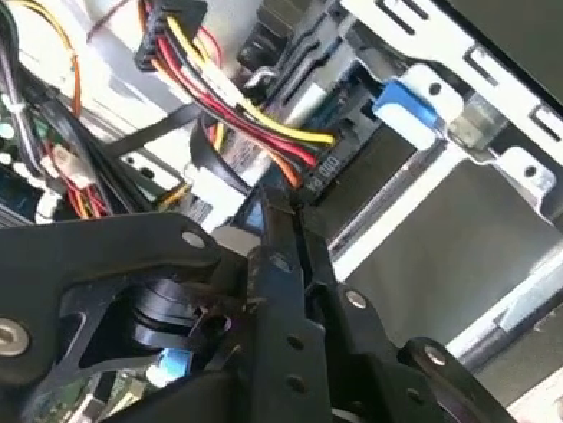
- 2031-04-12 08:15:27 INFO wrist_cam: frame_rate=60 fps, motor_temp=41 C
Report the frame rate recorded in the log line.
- The recorded frame rate is 60 fps.
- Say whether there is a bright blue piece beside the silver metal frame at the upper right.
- Yes, there is a bright blue piece beside the metal frame there.
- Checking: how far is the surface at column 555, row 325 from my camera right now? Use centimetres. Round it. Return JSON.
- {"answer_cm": 16}
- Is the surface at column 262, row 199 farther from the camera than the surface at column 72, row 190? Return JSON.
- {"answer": false}
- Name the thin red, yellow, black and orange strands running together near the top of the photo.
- They are a bundle of insulated electrical wires.
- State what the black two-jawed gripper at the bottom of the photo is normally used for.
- It is normally used for grasping and moving objects.
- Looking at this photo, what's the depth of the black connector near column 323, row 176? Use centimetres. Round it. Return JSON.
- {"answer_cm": 16}
